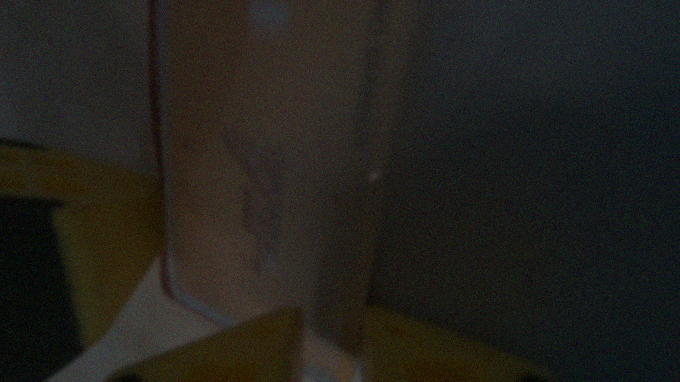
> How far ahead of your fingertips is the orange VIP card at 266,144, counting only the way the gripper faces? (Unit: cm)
roughly 1.6 cm
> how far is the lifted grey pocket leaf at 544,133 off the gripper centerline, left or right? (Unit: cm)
right by 3.2 cm
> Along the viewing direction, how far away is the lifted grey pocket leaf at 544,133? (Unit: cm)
roughly 6.7 cm
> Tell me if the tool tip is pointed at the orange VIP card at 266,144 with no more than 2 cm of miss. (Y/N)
N
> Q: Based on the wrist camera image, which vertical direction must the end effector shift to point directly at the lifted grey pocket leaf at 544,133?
up
